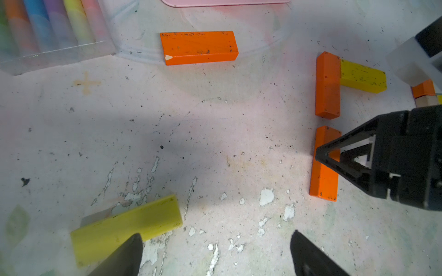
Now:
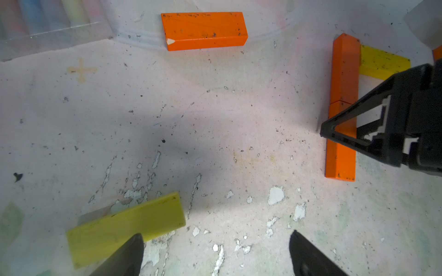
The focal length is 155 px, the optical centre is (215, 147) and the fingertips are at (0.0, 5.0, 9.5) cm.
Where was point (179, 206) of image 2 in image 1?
[177, 207]
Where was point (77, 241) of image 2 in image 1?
[81, 241]
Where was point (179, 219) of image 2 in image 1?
[176, 220]
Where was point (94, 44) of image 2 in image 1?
[99, 60]
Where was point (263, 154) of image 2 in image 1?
[254, 158]
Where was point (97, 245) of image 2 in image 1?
[100, 244]
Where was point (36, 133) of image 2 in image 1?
[43, 141]
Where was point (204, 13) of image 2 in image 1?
[199, 32]
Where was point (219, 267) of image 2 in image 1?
[214, 266]
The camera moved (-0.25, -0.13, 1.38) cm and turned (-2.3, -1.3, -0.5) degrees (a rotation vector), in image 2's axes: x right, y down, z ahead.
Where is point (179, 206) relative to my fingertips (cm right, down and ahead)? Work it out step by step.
Match in image 1: (177, 207)
Lens distortion: small
Without the rotation = (177, 207) rotated by (2.3, 1.3, 0.5) degrees = (181, 199)
Parallax in y = 199 - 206 = -7 px, too small to triangulate
Estimated depth ~ 13.7 cm
Right of the camera ~ -3.2 cm
Down from the camera ~ 4.9 cm
Offset = (right, down, depth) - fingertips = (-3.2, 4.9, 13.7) - (0.0, 5.0, 9.5) = (-3.2, -0.1, 4.2) cm
Between the fingers? no
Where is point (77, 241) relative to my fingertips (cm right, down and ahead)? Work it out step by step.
Match in image 1: (81, 241)
Lens distortion: small
Without the rotation = (81, 241) rotated by (2.3, 1.3, 0.5) degrees = (89, 230)
Parallax in x = 89 - 77 = 12 px
Pixels from centre = 89 - 215 = -126 px
Depth = (focal length * move right - pixels from centre * move ahead) / parallax = (155 * (-0.25) - (-126) * 1.38) / 12 = (-38.75 - (-173.88)) / 12 = 135.13 / 12 = 11.3 cm
Right of the camera ~ -10.1 cm
Down from the camera ~ 6.5 cm
Offset = (right, down, depth) - fingertips = (-10.1, 6.5, 11.3) - (0.0, 5.0, 9.5) = (-10.1, 1.5, 1.8) cm
Between the fingers? no
